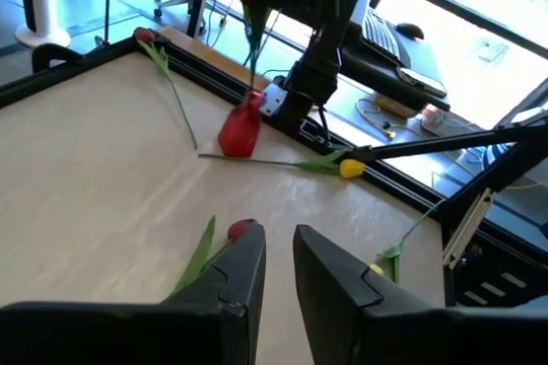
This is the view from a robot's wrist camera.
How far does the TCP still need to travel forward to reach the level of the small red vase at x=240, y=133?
About 43.9 centimeters
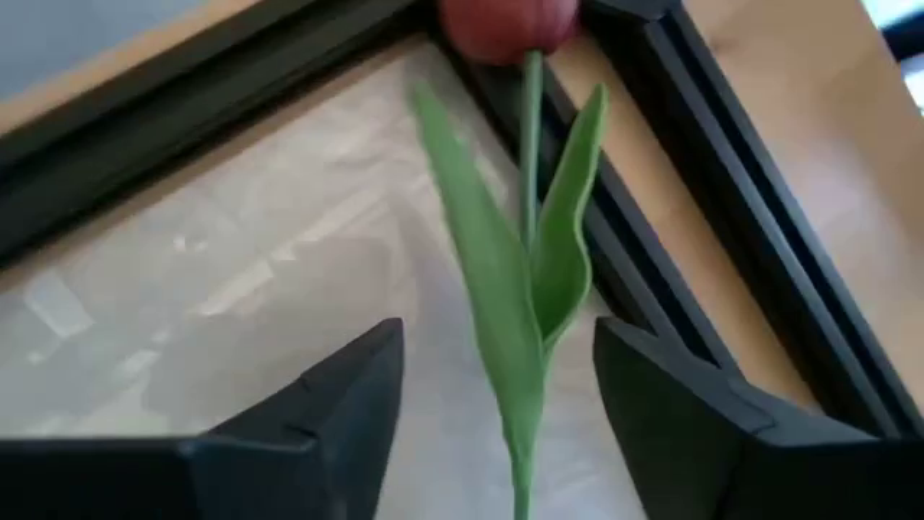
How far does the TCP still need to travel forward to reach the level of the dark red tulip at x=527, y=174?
About 4.2 centimeters
